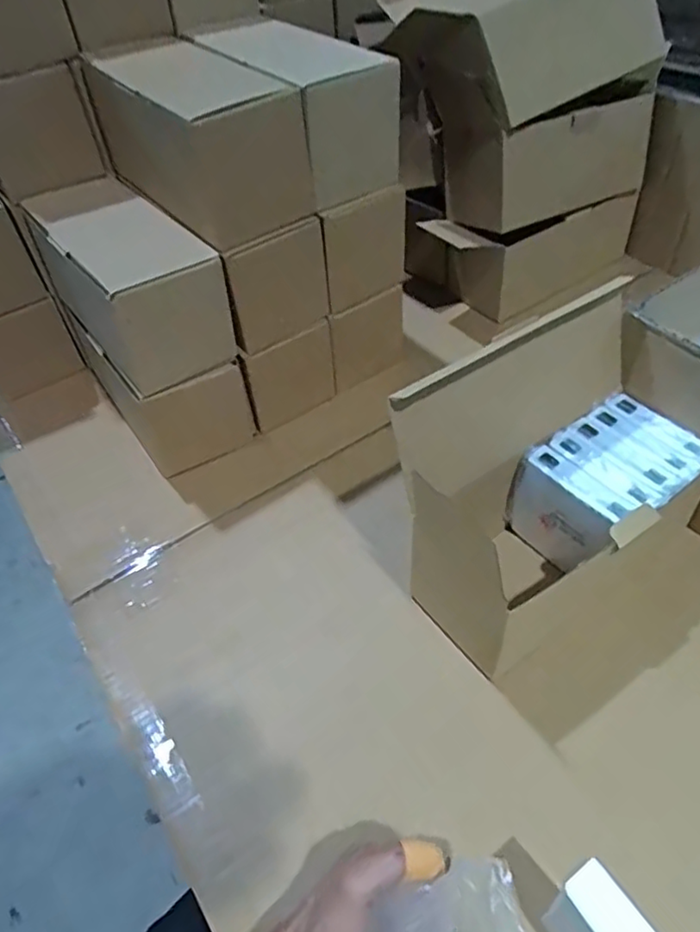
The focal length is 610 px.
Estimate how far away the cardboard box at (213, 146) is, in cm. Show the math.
Edge pixels: (104, 140), (306, 140)
Physical size: about 17.2 cm
Apparent size = 306 - 104 = 202 px
Depth = focal length * physical size / apparent size = 610 * 17.2 / 202 = 51.9 cm
